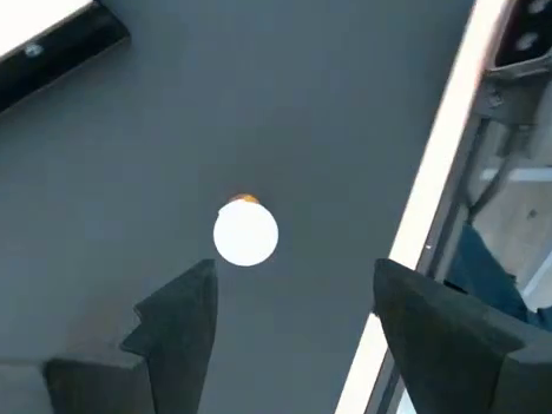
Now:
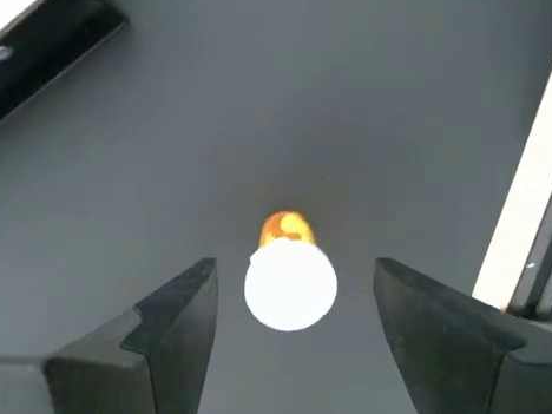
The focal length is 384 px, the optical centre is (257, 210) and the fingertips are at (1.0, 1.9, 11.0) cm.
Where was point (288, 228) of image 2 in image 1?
[244, 200]
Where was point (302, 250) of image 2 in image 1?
[254, 210]
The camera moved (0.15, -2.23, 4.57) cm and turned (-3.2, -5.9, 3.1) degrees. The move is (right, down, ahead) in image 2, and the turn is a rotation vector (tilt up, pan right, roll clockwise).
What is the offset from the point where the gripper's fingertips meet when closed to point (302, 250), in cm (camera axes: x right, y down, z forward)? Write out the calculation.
Same point in image 1: (254, 210)
Lens distortion: small
With the camera's turn undone = (254, 210) rotated by (3.2, 5.9, -3.1) degrees = (293, 188)
Shift in y = 188 − 250 = -62 px
Pixels from centre = 188 − 210 = -22 px
Depth = (focal length × move down − pixels from centre × move ahead) ÷ shift = (384 × (-2.23) − (-22) × 4.57) ÷ (-62) = (-856.32 − (-100.54)) ÷ (-62) = -755.78 ÷ (-62) = 12.2 cm
Right of the camera = (x − centre x) × depth ÷ focal length = (302 − 257) × 12.2 ÷ 384 = 1.4 cm
Down from the camera = (y − centre y) × depth ÷ focal length = (250 − 210) × 12.2 ÷ 384 = 1.3 cm
From the fingertips = (right, down, depth) − fingertips = (1.4, 1.3, 12.2) − (1.0, 1.9, 11.0) = (0.4, -0.6, 1.2) cm
If I closed now, would that point be between the fingertips? maybe
